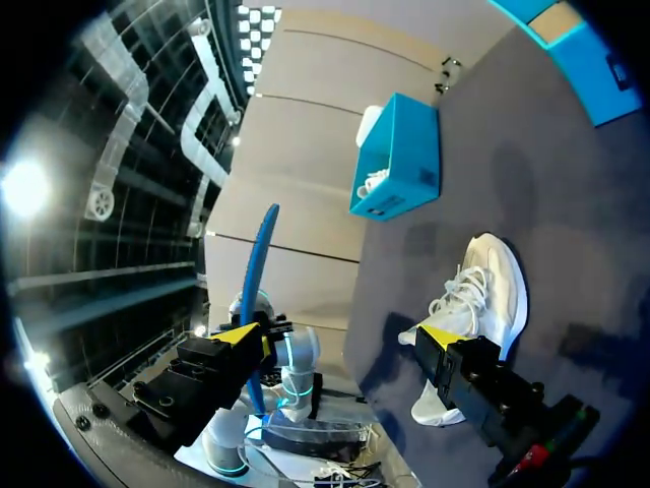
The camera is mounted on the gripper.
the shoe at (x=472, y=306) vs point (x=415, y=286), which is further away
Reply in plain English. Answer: For the shoe at (x=472, y=306) versus point (x=415, y=286), the deeper object is point (x=415, y=286).
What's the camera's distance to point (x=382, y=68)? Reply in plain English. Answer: From the lens, point (x=382, y=68) is about 151.4 centimeters away.
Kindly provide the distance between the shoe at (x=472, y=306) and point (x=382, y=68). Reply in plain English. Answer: From the shoe at (x=472, y=306) to point (x=382, y=68) it is 228.3 centimeters.
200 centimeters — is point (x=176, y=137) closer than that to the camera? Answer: No.
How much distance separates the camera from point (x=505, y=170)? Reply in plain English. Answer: Point (x=505, y=170) appears at a camera distance of 26.6 centimeters.
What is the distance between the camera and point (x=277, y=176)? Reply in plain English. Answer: The camera sees point (x=277, y=176) at a depth of 182.9 centimeters.
